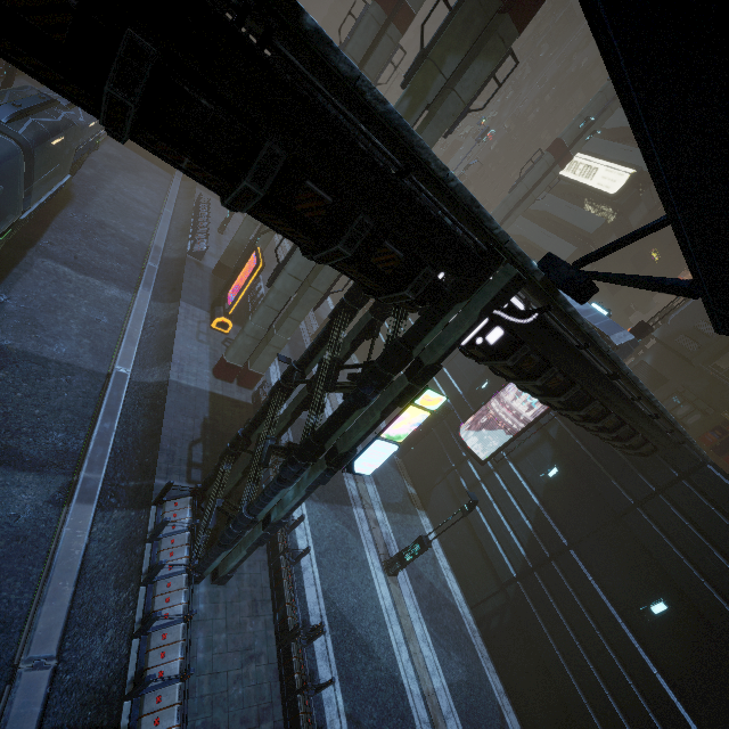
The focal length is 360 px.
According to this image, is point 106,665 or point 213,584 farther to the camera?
point 213,584

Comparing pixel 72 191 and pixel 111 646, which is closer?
pixel 111 646

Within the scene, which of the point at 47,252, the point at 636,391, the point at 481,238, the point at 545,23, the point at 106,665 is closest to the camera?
the point at 481,238

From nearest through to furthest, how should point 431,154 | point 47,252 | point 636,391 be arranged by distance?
1. point 431,154
2. point 636,391
3. point 47,252

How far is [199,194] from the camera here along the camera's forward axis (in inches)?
1287

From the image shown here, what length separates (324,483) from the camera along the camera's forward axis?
920cm

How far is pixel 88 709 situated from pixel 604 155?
46022 millimetres

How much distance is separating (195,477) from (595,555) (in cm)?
1604

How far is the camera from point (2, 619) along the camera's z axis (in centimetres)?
864

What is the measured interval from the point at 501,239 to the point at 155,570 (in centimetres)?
1116

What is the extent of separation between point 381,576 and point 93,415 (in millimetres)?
13159

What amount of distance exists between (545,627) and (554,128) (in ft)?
204

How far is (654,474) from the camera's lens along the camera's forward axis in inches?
556

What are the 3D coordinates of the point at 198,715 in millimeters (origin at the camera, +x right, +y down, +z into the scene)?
(-3993, 8466, 8781)

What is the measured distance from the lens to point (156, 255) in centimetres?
2338

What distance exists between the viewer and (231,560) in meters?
10.6

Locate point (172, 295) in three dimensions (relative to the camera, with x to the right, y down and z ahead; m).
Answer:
(-11.38, -4.09, 21.61)

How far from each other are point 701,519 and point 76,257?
30123mm

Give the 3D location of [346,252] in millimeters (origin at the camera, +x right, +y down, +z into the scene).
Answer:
(-238, -1513, 4914)

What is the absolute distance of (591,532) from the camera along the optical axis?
15.3m

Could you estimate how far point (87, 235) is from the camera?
70.5 feet

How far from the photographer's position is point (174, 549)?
34.7ft
